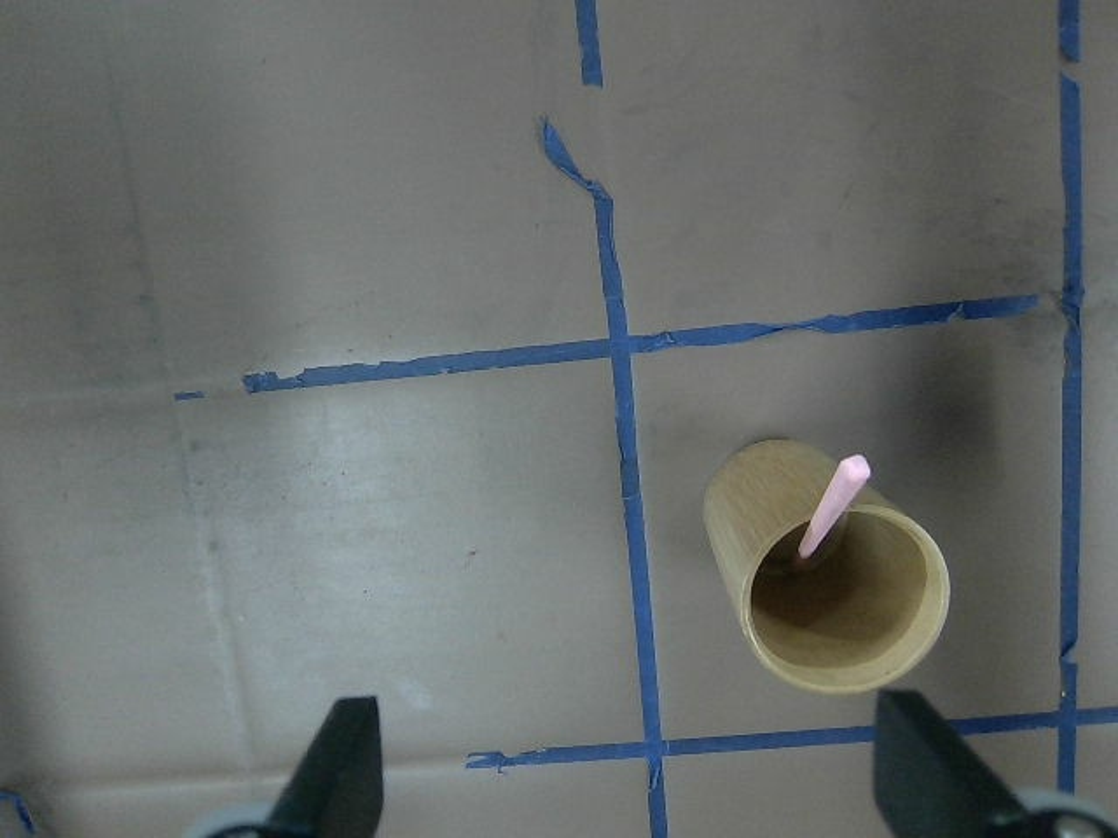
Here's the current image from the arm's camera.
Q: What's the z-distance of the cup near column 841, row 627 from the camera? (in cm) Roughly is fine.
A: 37
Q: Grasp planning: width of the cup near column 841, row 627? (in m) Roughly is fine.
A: 0.08
